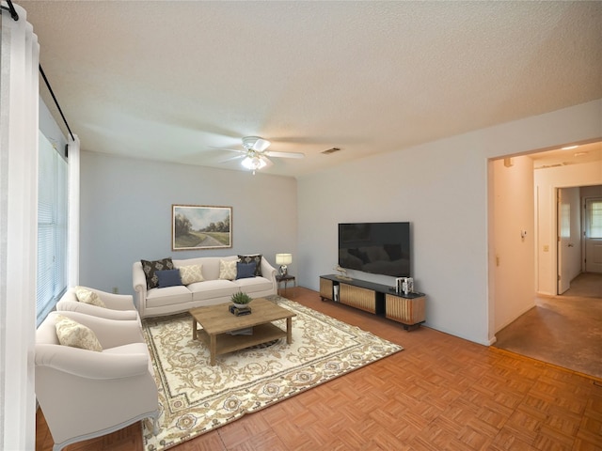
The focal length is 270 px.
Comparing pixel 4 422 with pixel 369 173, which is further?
pixel 369 173

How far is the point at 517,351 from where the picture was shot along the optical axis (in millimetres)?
3158

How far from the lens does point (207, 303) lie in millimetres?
4488

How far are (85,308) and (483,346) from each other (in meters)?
4.35

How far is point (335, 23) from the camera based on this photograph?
159 cm

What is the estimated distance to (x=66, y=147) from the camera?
3.62 meters

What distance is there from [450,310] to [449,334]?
0.32 meters

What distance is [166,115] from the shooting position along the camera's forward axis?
2926 mm

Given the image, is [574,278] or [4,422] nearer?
[4,422]

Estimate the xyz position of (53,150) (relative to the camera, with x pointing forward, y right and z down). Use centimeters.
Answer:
(304, -274, -83)

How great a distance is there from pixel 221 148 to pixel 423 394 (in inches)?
152

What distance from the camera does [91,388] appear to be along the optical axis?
68.3 inches

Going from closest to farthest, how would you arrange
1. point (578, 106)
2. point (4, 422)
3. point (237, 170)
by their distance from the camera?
1. point (4, 422)
2. point (578, 106)
3. point (237, 170)

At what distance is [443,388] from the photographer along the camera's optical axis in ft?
8.04

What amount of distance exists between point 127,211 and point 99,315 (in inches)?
103

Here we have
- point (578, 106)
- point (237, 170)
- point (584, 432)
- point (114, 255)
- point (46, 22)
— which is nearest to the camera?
point (46, 22)

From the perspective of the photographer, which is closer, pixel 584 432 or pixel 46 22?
pixel 46 22

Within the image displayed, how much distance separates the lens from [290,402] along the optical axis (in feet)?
7.50

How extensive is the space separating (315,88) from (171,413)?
2.89m

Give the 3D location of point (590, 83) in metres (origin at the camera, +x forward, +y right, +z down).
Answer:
(2.26, 2.38, -1.17)

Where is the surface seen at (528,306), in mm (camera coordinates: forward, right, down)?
(4578, 3785, 1356)

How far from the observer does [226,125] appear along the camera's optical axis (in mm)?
3197

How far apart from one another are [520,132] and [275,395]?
370 cm
